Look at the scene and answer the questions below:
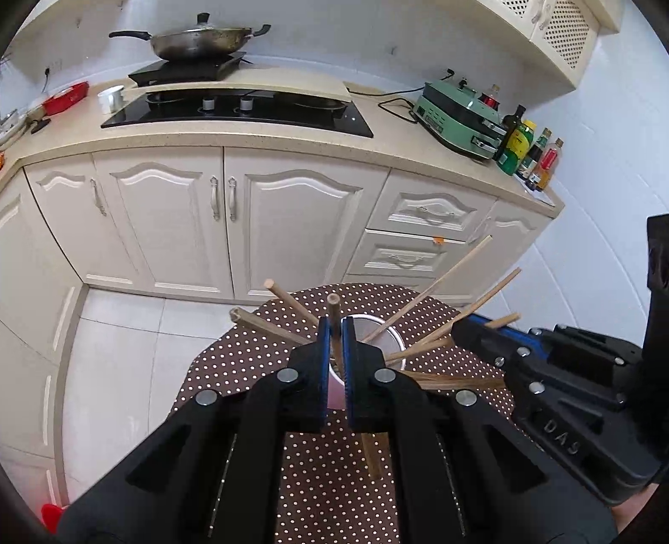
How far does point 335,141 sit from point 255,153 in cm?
17.7

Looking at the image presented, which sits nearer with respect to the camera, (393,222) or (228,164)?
(228,164)

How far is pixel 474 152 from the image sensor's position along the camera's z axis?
673 millimetres

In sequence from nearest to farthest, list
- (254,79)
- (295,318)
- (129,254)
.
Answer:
(295,318) < (254,79) < (129,254)

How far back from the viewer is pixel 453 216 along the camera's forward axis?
0.73 m

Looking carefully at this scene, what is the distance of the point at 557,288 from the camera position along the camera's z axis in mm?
766

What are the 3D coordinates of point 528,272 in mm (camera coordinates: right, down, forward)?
(860, 13, 932)

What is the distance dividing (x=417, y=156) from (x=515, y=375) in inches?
24.11

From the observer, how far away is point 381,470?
0.24 metres

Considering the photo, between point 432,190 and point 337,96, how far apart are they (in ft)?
1.15

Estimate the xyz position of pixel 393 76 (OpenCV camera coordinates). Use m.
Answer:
(0.238, -0.781, 0.815)

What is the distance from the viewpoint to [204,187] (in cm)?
56.0

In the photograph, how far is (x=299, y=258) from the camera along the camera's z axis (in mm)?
822

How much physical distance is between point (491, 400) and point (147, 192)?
86.3 cm

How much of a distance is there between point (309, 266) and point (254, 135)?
478mm

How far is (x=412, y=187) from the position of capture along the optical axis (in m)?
0.63

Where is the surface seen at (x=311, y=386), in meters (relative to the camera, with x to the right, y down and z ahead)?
(-0.007, 0.036, 0.076)

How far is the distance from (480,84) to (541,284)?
0.92 meters

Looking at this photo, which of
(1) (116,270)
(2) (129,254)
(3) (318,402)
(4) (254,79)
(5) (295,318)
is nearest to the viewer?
(3) (318,402)

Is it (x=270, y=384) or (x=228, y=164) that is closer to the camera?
(x=270, y=384)

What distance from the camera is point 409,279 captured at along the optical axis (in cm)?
99.4

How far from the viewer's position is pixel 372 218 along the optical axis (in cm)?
71.2

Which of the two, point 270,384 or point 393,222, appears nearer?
point 270,384
